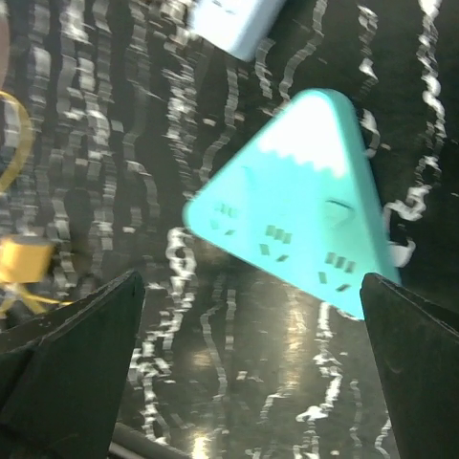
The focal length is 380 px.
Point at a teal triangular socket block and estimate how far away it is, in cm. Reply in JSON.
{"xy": [292, 206], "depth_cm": 22.3}
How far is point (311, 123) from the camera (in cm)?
20.6
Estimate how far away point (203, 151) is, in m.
0.300
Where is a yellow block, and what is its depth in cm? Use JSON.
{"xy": [24, 255], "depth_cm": 37.3}
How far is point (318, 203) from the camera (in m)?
0.214
